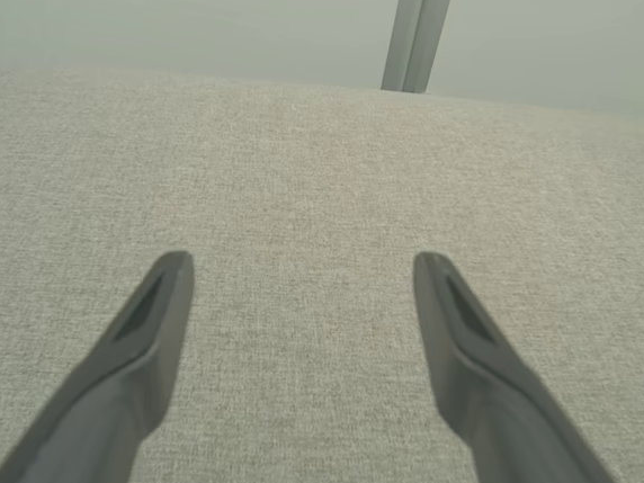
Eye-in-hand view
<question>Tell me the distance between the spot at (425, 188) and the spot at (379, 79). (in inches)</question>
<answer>20 in</answer>
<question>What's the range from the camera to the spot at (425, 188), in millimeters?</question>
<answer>322 mm</answer>
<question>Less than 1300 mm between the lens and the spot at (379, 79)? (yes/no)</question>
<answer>yes</answer>
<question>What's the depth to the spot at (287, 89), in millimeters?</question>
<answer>435 mm</answer>
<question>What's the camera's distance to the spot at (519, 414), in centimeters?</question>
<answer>7 cm</answer>
